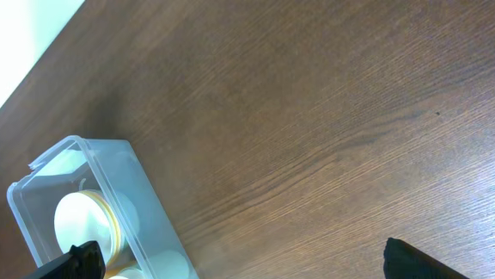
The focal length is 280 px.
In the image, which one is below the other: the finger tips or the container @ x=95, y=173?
The finger tips appear below the container @ x=95, y=173 in the image.
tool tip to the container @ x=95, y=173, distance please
31.1 centimetres away.
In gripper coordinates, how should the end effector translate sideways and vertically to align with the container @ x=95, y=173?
Shift 18.0 centimetres left and 9.7 centimetres down.
